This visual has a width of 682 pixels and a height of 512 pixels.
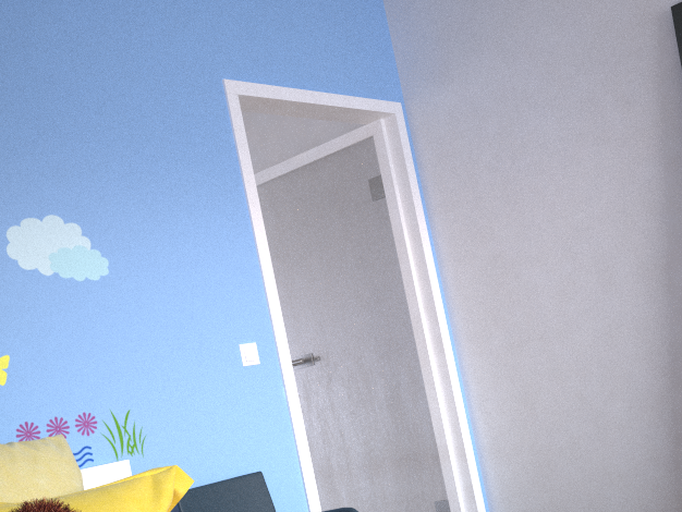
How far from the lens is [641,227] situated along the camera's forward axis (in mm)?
3711

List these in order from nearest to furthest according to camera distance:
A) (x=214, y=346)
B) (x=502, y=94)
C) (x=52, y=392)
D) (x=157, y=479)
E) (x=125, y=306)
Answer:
(x=157, y=479) → (x=52, y=392) → (x=125, y=306) → (x=214, y=346) → (x=502, y=94)

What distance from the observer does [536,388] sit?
13.2ft

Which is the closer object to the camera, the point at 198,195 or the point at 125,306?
the point at 125,306

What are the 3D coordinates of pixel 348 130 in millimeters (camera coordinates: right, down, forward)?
(34, -600, 4747)

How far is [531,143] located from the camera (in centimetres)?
404

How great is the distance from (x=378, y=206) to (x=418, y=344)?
2.18 ft

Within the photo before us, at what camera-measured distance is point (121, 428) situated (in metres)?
3.02

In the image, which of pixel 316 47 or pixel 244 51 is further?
pixel 316 47

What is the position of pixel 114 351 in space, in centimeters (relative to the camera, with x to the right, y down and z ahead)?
(-73, 31, 308)

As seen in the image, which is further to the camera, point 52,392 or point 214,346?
point 214,346

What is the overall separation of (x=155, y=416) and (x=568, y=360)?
174 centimetres

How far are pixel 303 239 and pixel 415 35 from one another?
109 centimetres

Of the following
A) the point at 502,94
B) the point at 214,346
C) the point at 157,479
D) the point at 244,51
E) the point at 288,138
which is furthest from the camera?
the point at 288,138

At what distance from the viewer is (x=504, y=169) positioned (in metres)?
4.13

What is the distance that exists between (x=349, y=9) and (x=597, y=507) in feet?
7.84

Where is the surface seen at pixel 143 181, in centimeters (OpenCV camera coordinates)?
(-67, -25, 334)

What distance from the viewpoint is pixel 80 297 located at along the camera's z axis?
3046mm

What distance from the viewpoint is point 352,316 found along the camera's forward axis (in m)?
4.58

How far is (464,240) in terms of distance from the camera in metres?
4.28

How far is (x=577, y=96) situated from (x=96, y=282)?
6.62ft

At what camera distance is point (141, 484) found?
7.69ft

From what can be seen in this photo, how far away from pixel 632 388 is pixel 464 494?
0.92m
